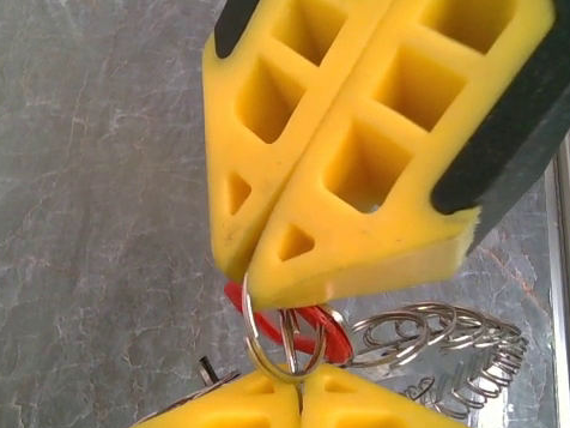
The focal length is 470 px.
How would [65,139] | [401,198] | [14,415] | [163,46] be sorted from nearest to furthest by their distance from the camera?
[401,198]
[14,415]
[65,139]
[163,46]

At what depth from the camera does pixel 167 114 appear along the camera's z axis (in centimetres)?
37.7

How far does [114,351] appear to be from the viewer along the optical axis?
0.268m

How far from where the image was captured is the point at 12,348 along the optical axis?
0.268 metres

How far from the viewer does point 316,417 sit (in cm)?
6.9

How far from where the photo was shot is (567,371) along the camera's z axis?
0.270m

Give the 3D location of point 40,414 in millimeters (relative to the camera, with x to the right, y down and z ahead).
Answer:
(-129, 105, 248)

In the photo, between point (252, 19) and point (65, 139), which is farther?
point (65, 139)

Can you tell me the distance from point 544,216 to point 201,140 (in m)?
0.258

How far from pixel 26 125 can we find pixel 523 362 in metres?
0.385

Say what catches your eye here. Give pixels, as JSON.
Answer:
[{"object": "red tag", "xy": [331, 329]}, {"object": "small ring", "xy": [274, 345]}]

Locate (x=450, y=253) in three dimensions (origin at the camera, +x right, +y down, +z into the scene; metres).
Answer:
(0.023, 0.006, 0.066)

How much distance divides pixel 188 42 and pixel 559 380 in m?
0.390

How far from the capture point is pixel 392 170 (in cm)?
6.9

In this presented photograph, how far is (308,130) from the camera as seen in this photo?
0.068 meters

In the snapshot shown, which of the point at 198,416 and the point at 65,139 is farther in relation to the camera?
the point at 65,139

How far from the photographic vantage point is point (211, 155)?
77mm

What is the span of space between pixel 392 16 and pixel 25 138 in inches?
14.30
